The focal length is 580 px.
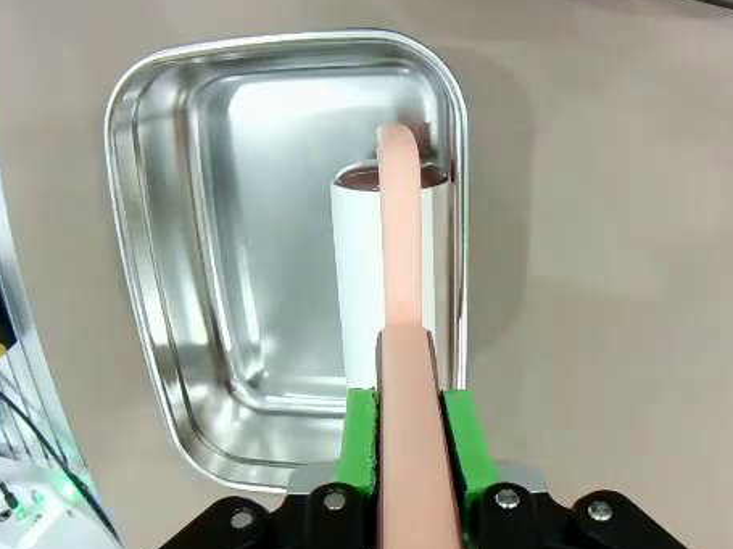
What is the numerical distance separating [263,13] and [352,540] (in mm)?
205

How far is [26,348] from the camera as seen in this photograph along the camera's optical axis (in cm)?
51.1

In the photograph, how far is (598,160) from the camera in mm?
225

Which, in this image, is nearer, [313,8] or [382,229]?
[382,229]

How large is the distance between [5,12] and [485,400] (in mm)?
316

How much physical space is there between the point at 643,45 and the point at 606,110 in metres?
0.031

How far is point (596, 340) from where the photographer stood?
0.837 feet

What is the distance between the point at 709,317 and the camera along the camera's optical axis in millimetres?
241

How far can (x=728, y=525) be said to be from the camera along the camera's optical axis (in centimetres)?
28.6

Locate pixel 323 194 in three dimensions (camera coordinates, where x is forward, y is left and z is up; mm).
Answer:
(250, 19, 35)

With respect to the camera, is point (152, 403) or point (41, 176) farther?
point (152, 403)

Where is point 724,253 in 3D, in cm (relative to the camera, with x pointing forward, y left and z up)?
(22.9, -16.0, 1.0)

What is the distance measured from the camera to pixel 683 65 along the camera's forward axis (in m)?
0.203

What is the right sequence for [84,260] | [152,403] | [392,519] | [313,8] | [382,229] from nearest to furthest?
[392,519], [382,229], [313,8], [84,260], [152,403]

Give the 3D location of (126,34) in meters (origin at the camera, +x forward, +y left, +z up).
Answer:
(0.237, 0.111, 0.108)

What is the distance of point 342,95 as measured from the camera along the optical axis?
9.11 inches

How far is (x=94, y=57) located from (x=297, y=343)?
6.67 inches

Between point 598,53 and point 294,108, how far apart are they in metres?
0.126

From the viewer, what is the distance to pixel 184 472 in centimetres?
33.0

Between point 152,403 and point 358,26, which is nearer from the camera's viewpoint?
point 358,26

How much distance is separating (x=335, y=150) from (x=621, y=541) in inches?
7.46

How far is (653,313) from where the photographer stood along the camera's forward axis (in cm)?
24.5

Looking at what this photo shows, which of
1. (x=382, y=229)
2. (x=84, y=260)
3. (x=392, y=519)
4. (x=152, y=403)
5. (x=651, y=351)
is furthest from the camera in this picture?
(x=152, y=403)
